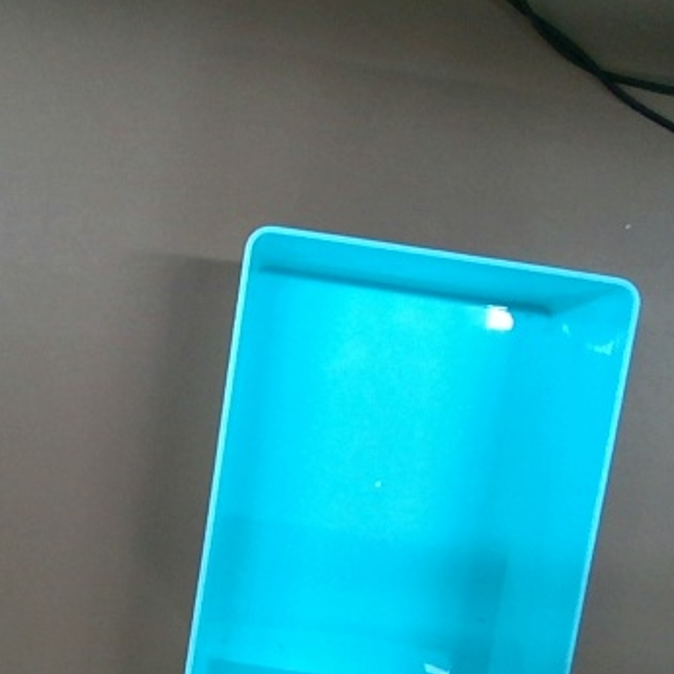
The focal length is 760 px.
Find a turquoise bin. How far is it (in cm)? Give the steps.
Position in the image: (422, 417)
Endpoints: (216, 478), (595, 532)
Span in the image = √((595 - 216)² + (532 - 478)²) = 383 px
True span ≈ 25.7 cm
Depth = focal length · true span / span in the image = 760 · 25.7 / 383 = 51.0 cm
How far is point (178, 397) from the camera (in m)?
0.559
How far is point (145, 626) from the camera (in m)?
0.573
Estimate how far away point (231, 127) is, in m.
0.543
